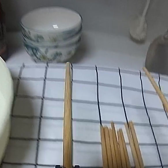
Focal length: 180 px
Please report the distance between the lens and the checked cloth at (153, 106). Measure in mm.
Roughly 334 mm.
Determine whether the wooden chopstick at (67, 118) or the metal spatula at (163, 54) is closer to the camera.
The wooden chopstick is nearer the lens.
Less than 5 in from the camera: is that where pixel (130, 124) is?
no
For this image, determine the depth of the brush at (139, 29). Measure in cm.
Roughly 42.1 cm.
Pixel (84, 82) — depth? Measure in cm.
That's 32.7 cm.
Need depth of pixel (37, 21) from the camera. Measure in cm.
The depth is 34.0 cm.
